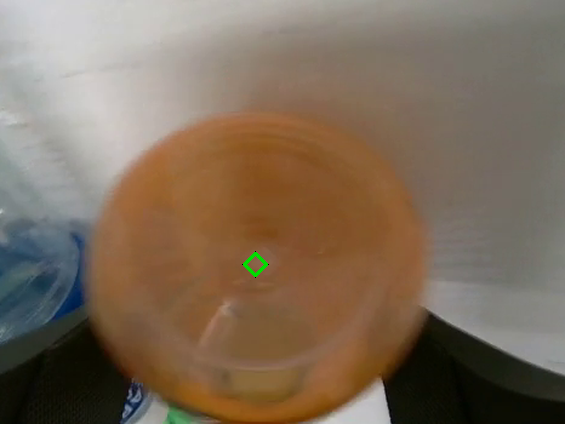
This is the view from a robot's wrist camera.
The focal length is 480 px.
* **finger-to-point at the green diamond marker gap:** 2.3 centimeters.
